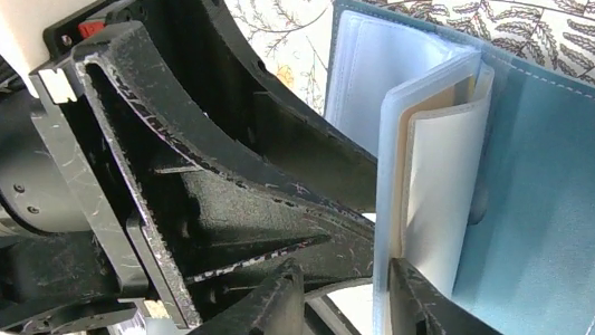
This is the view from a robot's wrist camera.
Estimate depth: the card holder located at (585, 155). A rough figure will do.
14 centimetres
Gripper pointing at the card holder located at (585, 155) with under 3.7 centimetres of offset from its axis? Answer yes or no.
No
